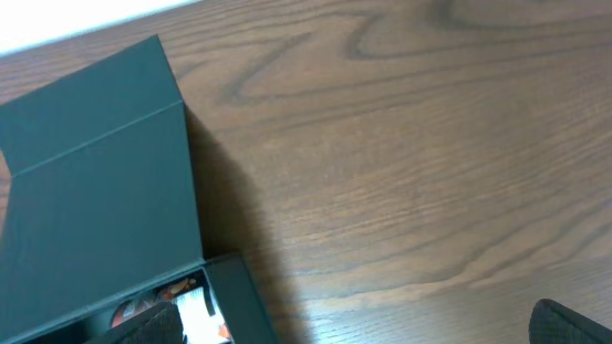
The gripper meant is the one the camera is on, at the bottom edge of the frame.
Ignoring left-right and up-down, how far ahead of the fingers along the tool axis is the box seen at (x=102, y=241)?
About 0.196 m
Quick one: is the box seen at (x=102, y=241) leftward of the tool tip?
Yes
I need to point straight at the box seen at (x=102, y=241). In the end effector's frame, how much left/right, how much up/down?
Left by 0.220 m, down by 0.095 m
